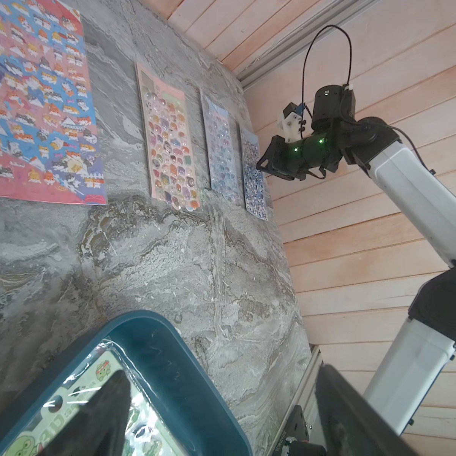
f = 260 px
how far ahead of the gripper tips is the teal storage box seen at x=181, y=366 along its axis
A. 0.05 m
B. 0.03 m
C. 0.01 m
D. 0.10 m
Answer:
D. 0.10 m
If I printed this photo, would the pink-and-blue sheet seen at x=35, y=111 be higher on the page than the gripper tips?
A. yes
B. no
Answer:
A. yes
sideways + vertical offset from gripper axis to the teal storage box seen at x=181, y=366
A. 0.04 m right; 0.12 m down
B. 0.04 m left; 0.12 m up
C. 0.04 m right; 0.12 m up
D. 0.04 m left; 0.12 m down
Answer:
D. 0.04 m left; 0.12 m down
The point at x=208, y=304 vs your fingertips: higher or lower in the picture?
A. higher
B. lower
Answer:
A. higher
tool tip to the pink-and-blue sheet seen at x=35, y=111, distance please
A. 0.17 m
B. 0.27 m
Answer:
B. 0.27 m
